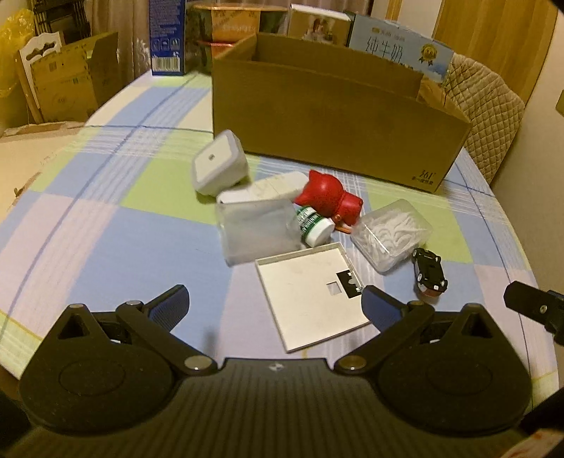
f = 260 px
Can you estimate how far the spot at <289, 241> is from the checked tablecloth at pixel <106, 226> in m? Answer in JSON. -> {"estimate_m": 0.196}
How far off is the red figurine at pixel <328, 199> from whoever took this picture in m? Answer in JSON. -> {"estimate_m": 0.262}
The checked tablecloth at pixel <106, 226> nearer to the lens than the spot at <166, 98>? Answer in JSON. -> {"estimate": true}
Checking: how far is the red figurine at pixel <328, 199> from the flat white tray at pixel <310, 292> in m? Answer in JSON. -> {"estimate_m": 0.096}
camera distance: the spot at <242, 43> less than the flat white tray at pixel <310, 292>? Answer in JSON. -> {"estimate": false}
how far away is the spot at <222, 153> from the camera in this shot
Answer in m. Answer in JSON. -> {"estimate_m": 0.264}
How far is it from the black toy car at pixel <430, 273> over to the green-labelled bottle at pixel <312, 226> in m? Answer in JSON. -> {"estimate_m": 0.128}
